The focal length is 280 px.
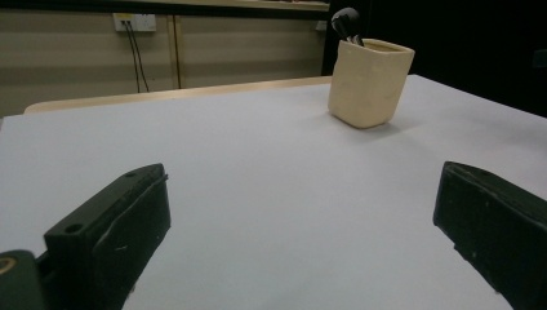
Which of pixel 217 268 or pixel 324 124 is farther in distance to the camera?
pixel 324 124

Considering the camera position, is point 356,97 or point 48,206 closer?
point 48,206

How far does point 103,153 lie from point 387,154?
327mm

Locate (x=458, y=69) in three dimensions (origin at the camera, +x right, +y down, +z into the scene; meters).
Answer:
(0.700, -0.327, 1.053)

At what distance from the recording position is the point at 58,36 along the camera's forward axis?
44.37 inches

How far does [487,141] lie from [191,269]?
17.35 inches

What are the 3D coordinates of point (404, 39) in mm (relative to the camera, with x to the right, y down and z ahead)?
(583, -518, 1243)

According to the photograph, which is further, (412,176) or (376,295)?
(412,176)

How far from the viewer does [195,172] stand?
0.282 m

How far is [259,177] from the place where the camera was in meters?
0.285

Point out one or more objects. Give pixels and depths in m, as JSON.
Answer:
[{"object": "cup", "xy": [368, 83], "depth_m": 0.361}]

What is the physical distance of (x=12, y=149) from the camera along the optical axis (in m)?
0.286

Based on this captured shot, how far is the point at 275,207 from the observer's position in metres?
0.250

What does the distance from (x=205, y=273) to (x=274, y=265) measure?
0.047 metres

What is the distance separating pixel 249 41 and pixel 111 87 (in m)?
0.763

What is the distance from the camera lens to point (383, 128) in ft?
1.356

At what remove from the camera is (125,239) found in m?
0.068

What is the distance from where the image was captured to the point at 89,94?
1283 mm
